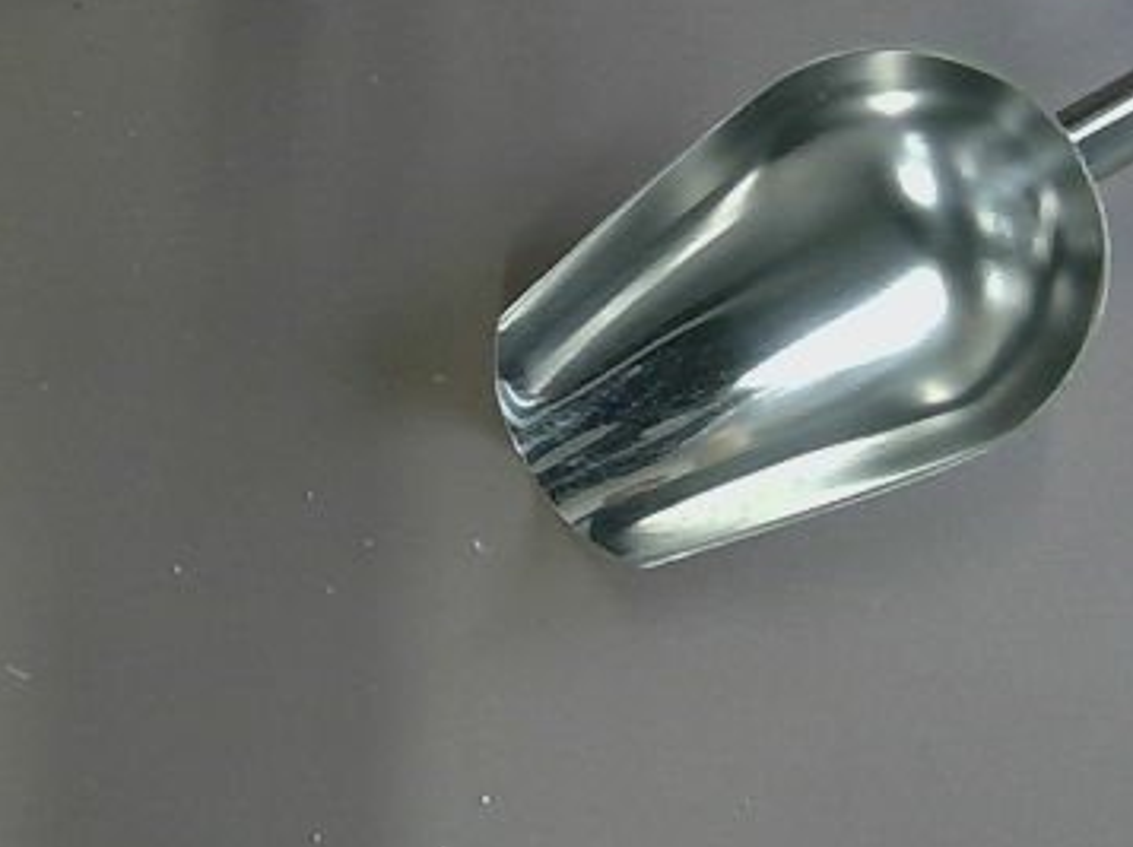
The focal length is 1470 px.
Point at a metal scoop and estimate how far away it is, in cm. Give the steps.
Location: (848, 293)
Endpoints: (881, 50), (1091, 330)
Size in pixels = sqrt((1091 - 881)^2 + (330 - 50)^2) = 350 px
Real size ≈ 8.0 cm
Depth = focal length * real size / size in pixels = 1470 * 8.0 / 350 = 33.6 cm
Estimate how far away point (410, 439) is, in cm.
37.0
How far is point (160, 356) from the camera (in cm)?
37.0
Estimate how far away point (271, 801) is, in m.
0.37
